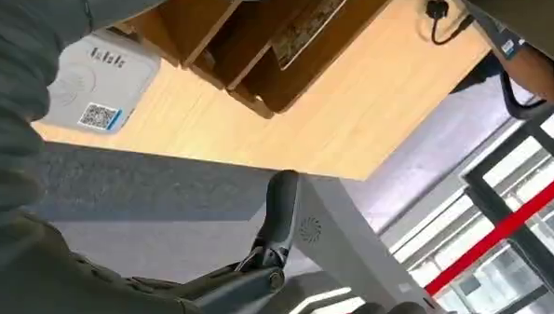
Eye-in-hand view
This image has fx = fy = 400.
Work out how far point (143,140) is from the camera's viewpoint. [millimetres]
415 mm.
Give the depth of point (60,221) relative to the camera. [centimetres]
171.1 cm.
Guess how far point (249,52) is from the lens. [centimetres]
23.7 cm.
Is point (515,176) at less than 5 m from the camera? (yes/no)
Yes.
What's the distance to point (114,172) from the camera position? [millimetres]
1665 mm.
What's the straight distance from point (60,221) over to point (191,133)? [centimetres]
152.3 cm.
